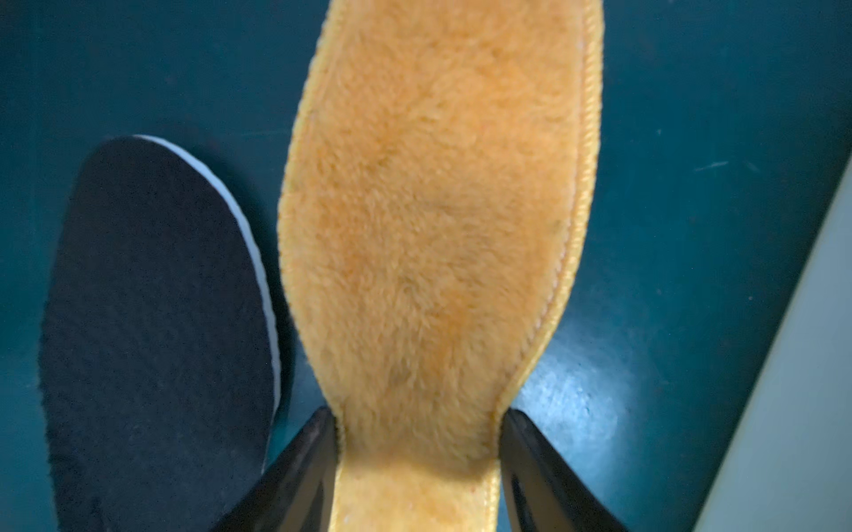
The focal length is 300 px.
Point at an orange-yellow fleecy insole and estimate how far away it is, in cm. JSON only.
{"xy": [436, 198], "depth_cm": 8.0}
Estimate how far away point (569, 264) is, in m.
0.082
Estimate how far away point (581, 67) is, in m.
0.076
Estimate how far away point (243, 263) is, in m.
0.090
